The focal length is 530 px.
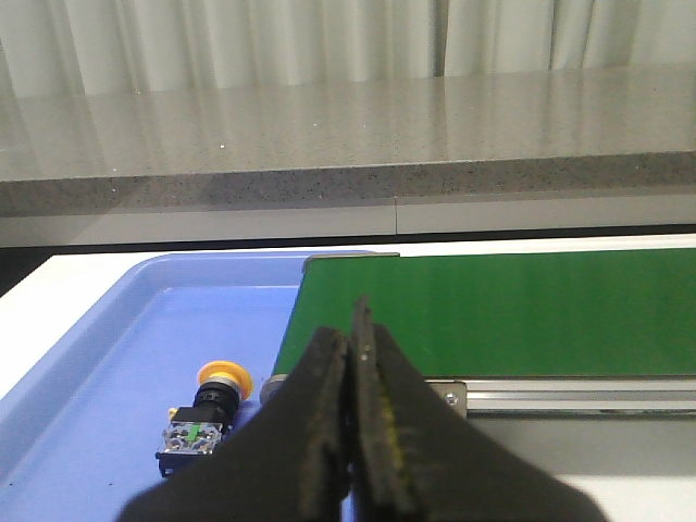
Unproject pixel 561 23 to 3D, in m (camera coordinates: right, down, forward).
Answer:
(0.414, -0.416, 1.048)

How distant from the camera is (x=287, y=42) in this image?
1064 millimetres

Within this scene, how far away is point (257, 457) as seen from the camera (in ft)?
0.23

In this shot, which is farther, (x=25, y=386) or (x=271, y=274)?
(x=271, y=274)

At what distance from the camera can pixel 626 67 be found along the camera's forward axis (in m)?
1.08

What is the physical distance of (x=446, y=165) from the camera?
1.894 feet

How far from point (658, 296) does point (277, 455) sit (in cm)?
35.9

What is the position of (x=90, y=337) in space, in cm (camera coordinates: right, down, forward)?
(-21.1, 8.2, 44.0)

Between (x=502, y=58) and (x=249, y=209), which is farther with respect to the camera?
(x=502, y=58)

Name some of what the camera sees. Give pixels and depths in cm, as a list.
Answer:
- button (206, 419): 33.9 cm
- green conveyor belt (510, 311): 35.3 cm
- blue tray (132, 327): 48.7 cm

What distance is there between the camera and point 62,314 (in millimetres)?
520

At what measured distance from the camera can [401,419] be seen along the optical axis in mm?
77

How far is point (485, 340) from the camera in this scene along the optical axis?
1.069 ft

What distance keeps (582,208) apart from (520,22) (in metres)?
0.60

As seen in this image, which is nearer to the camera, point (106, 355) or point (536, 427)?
point (536, 427)

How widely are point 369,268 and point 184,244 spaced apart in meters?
0.31

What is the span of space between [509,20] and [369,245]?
0.66 metres

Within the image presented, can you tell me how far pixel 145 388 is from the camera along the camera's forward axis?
0.41m
